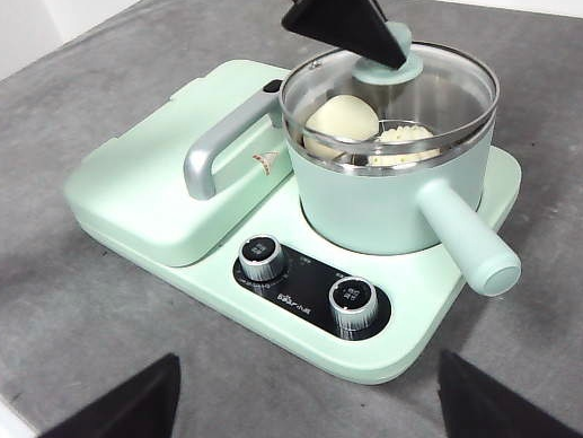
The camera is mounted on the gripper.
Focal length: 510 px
> Please find the distance between the chrome handle at (x=261, y=104) and the gripper's fingertips. Answer in a sentence.
That's about 13.7 in.
